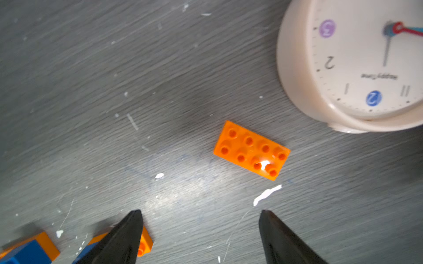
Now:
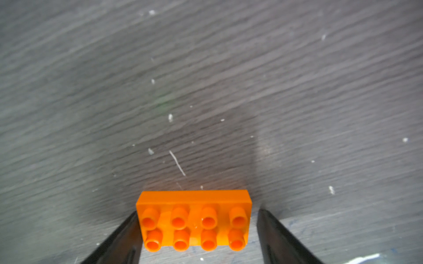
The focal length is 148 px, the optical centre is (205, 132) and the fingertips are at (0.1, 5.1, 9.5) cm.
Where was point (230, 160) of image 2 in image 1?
[162, 118]
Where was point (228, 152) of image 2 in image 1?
[160, 113]
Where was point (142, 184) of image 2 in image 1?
[113, 138]
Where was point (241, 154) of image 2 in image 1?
[168, 113]
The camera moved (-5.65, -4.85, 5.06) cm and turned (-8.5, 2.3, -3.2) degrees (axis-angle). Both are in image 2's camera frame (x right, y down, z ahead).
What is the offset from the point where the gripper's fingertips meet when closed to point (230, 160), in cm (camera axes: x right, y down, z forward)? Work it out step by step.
In image 1: (162, 118)
Lens distortion: small
Without the rotation = (162, 118) rotated by (8.5, -2.3, 3.2) degrees = (156, 92)
Parallax in x = 156 - 230 = -74 px
Pixels from centre = 156 - 205 = -49 px
Depth = (focal length · move right - pixels from centre · move ahead) / parallax = (148 · (-5.65) - (-49) · 5.06) / (-74) = (-836.2 - (-247.94)) / (-74) = -588.26 / (-74) = 7.9 cm
Right of the camera = (x - centre x) · depth / focal length = (230 - 205) · 7.9 / 148 = 1.3 cm
Down from the camera = (y - centre y) · depth / focal length = (160 - 132) · 7.9 / 148 = 1.5 cm
From the fingertips = (right, down, depth) - fingertips = (1.3, 1.5, 7.9) - (0.1, 5.1, 9.5) = (1.2, -3.6, -1.6) cm
Is that point where the fingertips would close? no
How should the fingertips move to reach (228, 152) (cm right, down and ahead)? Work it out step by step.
In image 1: (160, 113)
Lens distortion: small
Without the rotation = (160, 113) rotated by (8.5, -2.3, 3.2) degrees = (154, 87)
Parallax in x = 154 - 228 = -74 px
Pixels from centre = 154 - 205 = -51 px
Depth = (focal length · move right - pixels from centre · move ahead) / parallax = (148 · (-5.65) - (-51) · 5.06) / (-74) = (-836.2 - (-258.06)) / (-74) = -578.14 / (-74) = 7.8 cm
Right of the camera = (x - centre x) · depth / focal length = (228 - 205) · 7.8 / 148 = 1.2 cm
Down from the camera = (y - centre y) · depth / focal length = (152 - 132) · 7.8 / 148 = 1.1 cm
From the fingertips = (right, down, depth) - fingertips = (1.2, 1.1, 7.8) - (0.1, 5.1, 9.5) = (1.1, -4.0, -1.7) cm
Is that point where the fingertips would close? no
